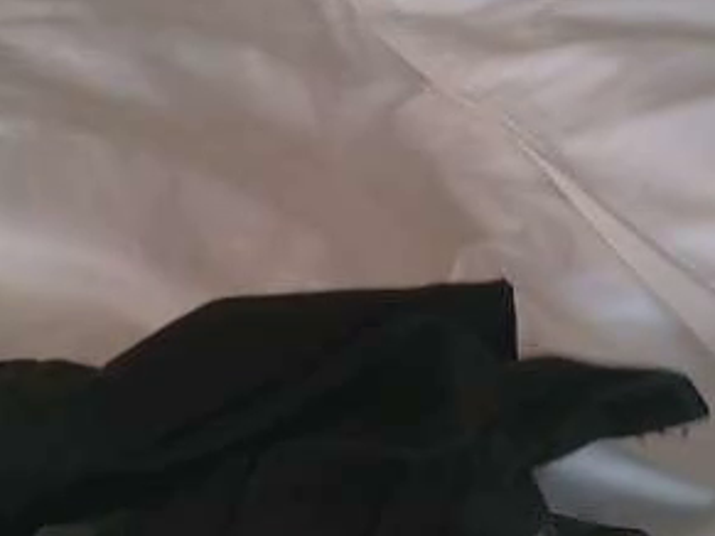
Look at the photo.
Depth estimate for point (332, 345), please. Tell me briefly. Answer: Somewhere near 258 mm.
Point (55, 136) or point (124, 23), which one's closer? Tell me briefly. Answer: Point (55, 136) is nearer.
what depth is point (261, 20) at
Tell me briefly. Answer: Looks like 664 mm.
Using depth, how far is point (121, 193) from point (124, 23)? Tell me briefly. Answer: About 289 mm apart.
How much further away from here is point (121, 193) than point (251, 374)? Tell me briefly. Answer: About 190 mm further away.
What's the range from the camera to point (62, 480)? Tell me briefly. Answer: 260 mm from the camera.
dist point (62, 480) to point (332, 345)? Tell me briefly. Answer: About 84 mm, straight-line.
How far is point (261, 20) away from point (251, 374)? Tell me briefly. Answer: It's about 454 mm.
